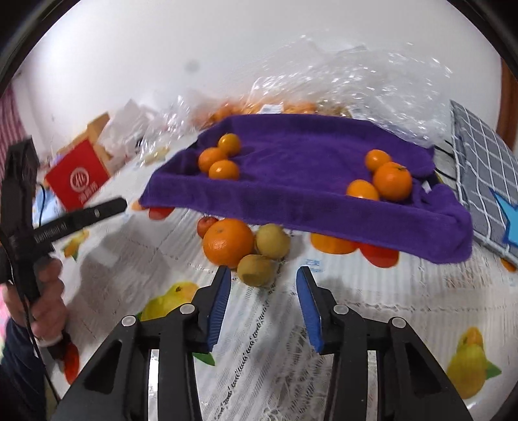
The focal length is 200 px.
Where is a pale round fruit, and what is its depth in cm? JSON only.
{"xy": [272, 242], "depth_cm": 14.7}
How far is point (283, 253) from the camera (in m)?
0.152
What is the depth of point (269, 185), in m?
0.167
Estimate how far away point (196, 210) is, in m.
0.218
